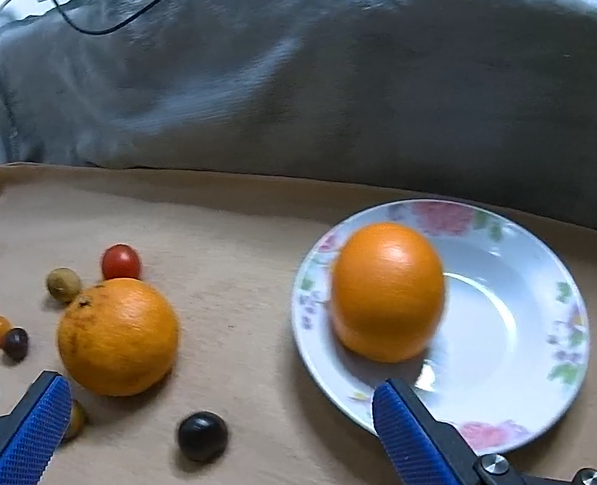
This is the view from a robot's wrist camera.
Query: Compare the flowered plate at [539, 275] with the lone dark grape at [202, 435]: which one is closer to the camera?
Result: lone dark grape
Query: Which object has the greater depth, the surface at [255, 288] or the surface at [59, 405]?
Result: surface at [255, 288]
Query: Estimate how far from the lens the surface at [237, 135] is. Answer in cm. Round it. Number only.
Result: 30
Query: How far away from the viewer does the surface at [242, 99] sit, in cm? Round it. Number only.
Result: 28
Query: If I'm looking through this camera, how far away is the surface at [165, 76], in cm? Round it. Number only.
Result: 29
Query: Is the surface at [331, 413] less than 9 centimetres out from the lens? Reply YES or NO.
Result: NO.
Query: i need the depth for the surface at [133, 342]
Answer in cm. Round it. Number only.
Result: 19
